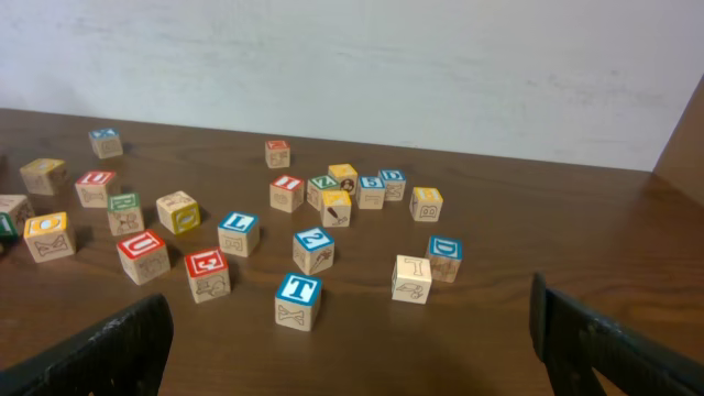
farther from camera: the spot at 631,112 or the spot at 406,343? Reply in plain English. The more distant is the spot at 631,112.
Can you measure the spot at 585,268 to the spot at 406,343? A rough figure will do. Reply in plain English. The distance is about 244 millimetres.
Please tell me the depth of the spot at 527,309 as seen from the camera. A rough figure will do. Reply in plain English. About 332 millimetres from the camera.
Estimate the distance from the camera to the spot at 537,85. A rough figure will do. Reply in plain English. It's 576 millimetres away.
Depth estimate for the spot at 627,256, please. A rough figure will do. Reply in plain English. About 421 millimetres.
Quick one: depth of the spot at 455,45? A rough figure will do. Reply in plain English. I'd estimate 546 millimetres.
